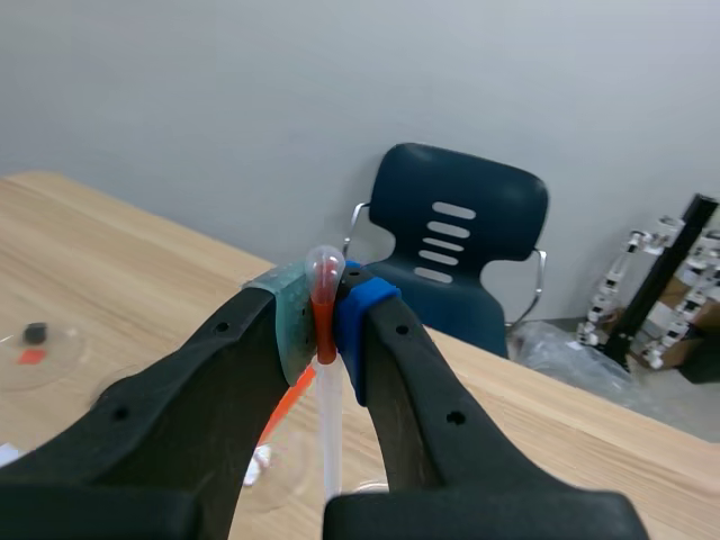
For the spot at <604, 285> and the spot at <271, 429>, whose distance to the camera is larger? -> the spot at <604, 285>
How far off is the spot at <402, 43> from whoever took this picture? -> 102.4 centimeters
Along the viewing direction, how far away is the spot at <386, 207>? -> 114.1 centimeters
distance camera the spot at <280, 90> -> 103.0 centimeters
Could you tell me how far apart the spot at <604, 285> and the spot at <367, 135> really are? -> 106.5 centimeters
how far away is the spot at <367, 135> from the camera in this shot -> 114.0 centimeters
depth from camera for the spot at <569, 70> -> 114.5 centimeters
